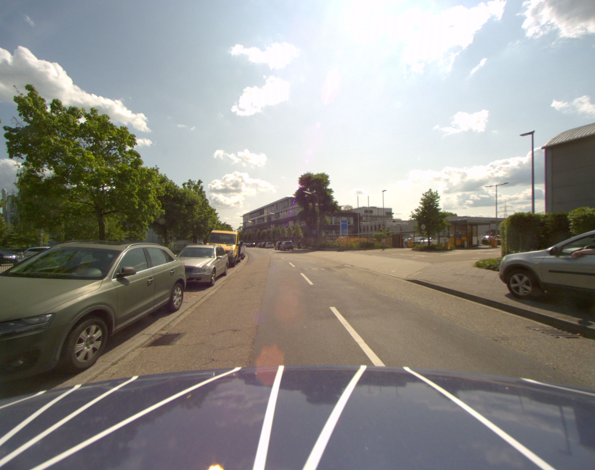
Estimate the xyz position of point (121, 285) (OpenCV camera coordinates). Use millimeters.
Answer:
(-2671, 756, 3485)

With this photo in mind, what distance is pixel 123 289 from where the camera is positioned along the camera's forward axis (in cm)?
357

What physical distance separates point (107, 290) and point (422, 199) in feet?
105

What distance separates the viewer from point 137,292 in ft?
12.7

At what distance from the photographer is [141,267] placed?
4.35 metres

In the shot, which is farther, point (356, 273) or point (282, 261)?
point (282, 261)

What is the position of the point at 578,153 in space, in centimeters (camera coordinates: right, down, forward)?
(1683, -484, 1603)

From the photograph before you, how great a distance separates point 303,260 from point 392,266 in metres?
7.34

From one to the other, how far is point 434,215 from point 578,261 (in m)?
26.3

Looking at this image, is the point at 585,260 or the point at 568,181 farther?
the point at 568,181

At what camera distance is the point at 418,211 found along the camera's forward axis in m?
29.4

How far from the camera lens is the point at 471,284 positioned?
8280mm

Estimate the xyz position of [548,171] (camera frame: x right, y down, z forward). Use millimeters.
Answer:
(16226, -4102, 17172)

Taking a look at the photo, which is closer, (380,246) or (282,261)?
(282,261)

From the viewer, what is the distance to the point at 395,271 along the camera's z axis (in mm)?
12533

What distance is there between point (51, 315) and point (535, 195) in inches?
925

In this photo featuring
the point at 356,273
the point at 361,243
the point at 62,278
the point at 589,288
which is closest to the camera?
the point at 62,278

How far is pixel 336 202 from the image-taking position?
42.3 metres

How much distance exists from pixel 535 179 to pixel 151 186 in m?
24.2

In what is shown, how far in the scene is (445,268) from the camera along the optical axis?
12.8 metres

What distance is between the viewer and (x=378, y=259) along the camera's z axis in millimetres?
18860

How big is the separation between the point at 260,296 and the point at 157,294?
3.41 m

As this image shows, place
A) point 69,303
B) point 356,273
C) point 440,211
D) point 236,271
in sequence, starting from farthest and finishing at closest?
1. point 440,211
2. point 236,271
3. point 356,273
4. point 69,303
